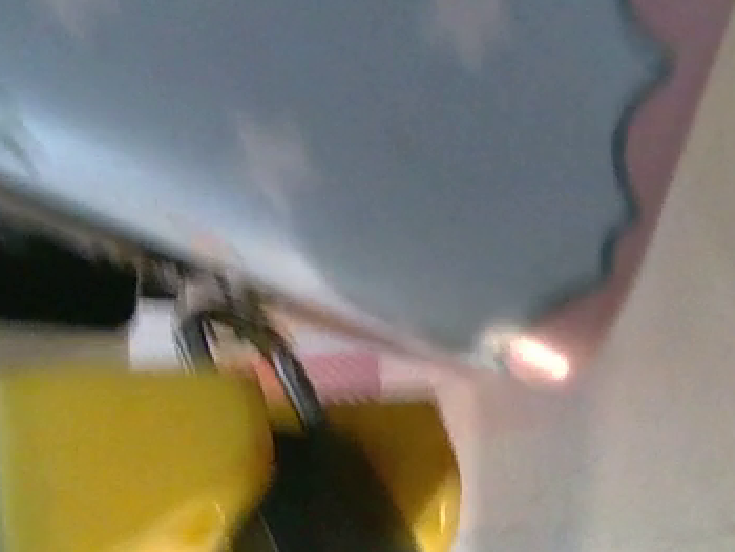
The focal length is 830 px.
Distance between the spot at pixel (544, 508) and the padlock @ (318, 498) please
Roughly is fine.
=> 8 in.
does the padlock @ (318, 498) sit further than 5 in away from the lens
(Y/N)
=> N.
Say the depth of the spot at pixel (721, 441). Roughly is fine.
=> 7 in.
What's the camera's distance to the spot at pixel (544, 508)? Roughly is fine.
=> 12 in.
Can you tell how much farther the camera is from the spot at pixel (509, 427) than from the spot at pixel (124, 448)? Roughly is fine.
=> 9 in.
